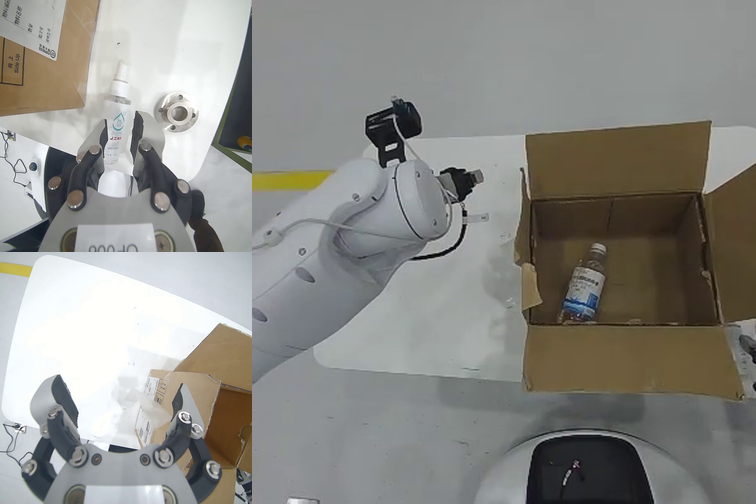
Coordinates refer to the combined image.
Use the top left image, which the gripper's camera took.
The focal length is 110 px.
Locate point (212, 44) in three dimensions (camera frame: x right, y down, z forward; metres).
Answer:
(0.115, -0.108, 0.142)

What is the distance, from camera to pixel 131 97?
0.176 meters

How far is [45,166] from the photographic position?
0.584 metres

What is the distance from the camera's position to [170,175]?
0.075 metres

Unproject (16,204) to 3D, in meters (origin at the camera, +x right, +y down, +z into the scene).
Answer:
(-1.258, 0.908, 1.187)

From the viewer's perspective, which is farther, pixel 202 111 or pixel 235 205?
pixel 235 205

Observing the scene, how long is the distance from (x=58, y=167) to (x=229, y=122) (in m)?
0.981

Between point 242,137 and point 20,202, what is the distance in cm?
205.4

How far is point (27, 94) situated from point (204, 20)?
0.739 ft

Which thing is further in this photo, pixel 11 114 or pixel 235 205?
pixel 235 205

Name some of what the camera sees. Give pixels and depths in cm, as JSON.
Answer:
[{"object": "metal flange", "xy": [176, 112], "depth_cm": 15.7}, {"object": "spray bottle", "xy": [118, 95], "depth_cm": 14.9}, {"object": "desk", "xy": [164, 48], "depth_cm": 15.4}, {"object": "cardboard box", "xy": [32, 71], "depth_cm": 9.2}]

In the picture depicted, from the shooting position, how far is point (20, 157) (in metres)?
1.052

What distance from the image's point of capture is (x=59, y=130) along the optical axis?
214 millimetres

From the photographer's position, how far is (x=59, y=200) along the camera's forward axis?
61mm

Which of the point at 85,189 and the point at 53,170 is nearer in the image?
the point at 85,189

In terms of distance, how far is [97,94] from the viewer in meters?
0.186

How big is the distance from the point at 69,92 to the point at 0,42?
0.085 meters

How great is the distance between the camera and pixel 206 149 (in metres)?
0.171
